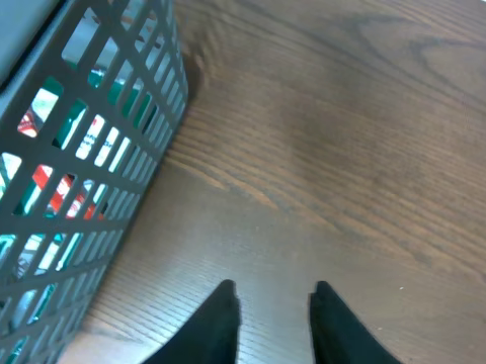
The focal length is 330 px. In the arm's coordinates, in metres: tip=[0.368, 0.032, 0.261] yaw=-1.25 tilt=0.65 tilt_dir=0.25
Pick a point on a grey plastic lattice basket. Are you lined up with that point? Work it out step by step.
Grey plastic lattice basket: pixel (68, 79)
Where the gripper would land, going straight down: (256, 260)
Error right in the picture ≈ -0.090 m
Error up in the picture ≈ 0.087 m
Picture right, in the arm's axes = (cos(yaw), sin(yaw)) = (cos(-1.25), sin(-1.25)) = (0.315, -0.949)
Picture up, in the arm's axes = (-sin(yaw), cos(yaw)) = (0.949, 0.315)
Move = error right × picture right + error up × picture up = -0.090 × (0.315, -0.949) + 0.087 × (0.949, 0.315) = (0.054, 0.113) m
New position = tip + move = (0.368, 0.032) + (0.054, 0.113) = (0.422, 0.145) m
Length of the move = √(0.054² + 0.113²) = 0.125 m
Lined up (within 0.02 m)? 0.125 ≥ 0.02, so no
